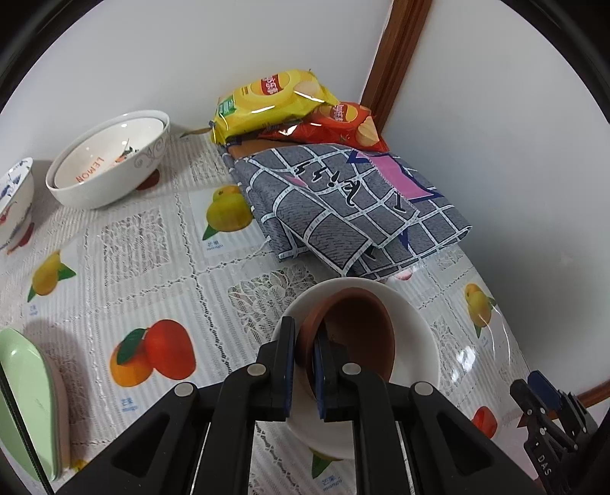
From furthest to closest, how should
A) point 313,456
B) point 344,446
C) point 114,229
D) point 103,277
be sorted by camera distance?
point 114,229, point 103,277, point 313,456, point 344,446

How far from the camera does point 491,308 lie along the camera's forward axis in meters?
0.252

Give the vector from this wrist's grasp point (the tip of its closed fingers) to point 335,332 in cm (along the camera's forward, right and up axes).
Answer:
(0.3, 2.0, -0.5)

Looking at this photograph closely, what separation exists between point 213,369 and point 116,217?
0.208 meters

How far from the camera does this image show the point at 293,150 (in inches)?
10.24

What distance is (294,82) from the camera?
0.862 ft

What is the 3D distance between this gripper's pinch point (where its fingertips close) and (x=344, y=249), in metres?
0.067

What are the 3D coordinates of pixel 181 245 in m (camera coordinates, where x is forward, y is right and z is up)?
(0.213, -0.121, 0.020)

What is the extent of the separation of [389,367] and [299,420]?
61 millimetres

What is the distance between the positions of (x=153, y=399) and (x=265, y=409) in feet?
0.468

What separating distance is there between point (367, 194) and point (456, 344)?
0.690 feet

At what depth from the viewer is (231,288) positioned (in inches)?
7.92

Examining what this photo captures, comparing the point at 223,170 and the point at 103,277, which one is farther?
the point at 223,170

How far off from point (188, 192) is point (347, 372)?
0.863 feet

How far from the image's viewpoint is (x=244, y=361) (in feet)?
0.560

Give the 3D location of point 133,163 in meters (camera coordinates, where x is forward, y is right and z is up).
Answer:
(0.184, -0.178, 0.108)

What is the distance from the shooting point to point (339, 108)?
1.080 feet

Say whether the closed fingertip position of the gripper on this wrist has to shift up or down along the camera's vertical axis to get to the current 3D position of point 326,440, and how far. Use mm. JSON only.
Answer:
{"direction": "down", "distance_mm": 65}

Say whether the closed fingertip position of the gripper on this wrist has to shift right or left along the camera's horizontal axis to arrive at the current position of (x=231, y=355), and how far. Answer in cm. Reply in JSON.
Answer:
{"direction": "left", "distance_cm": 5.5}

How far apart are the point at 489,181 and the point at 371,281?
374mm

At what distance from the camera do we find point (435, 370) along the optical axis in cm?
13.7

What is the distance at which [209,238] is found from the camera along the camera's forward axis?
0.739 ft

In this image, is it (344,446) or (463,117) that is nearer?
(344,446)

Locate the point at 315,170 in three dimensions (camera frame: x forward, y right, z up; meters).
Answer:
(0.255, 0.016, 0.109)

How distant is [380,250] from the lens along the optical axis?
0.235m

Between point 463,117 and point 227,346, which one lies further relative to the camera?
point 463,117

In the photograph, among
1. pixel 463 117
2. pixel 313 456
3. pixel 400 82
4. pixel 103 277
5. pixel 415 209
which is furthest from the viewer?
pixel 400 82
